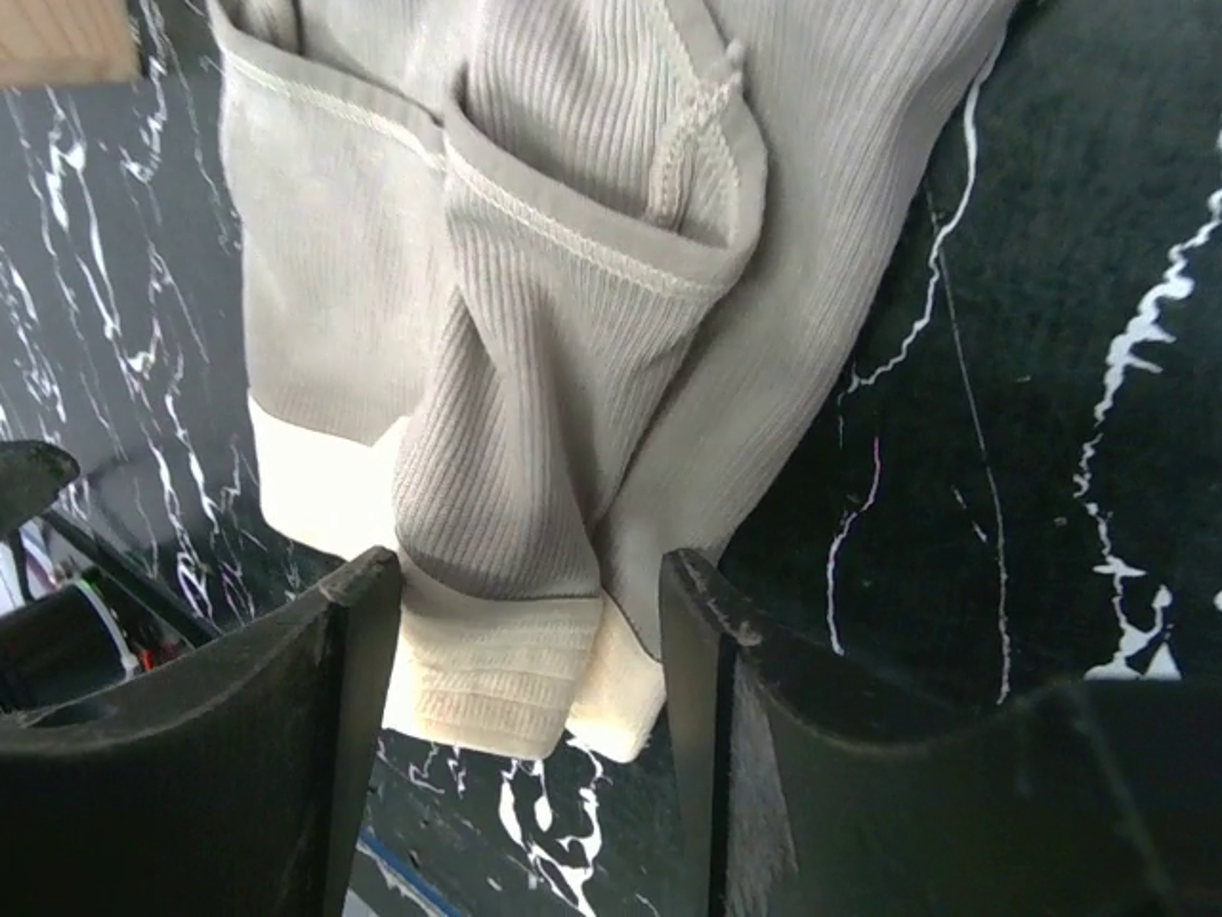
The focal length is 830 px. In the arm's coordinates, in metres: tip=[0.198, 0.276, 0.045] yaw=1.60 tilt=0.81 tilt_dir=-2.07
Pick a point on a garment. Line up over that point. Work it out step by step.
Garment: pixel (569, 191)
Where the gripper would land: (524, 565)
Error right in the picture ≈ 0.005 m
Error up in the picture ≈ 0.065 m
Picture right, in the arm's axes = (cos(yaw), sin(yaw)) = (cos(1.60), sin(1.60)) = (-0.029, 1.000)
Picture up, in the arm's axes = (-sin(yaw), cos(yaw)) = (-1.000, -0.029)
Move = error right · picture right + error up · picture up = 0.005 · (-0.029, 1.000) + 0.065 · (-1.000, -0.029) = (-0.065, 0.003) m
Target = tip + move = (0.198, 0.276) + (-0.065, 0.003) = (0.133, 0.279) m
Length of the move = √((-0.065)² + 0.003²) = 0.065 m
Lined up already (within 0.02 m)? 0.065 ≥ 0.02, so no
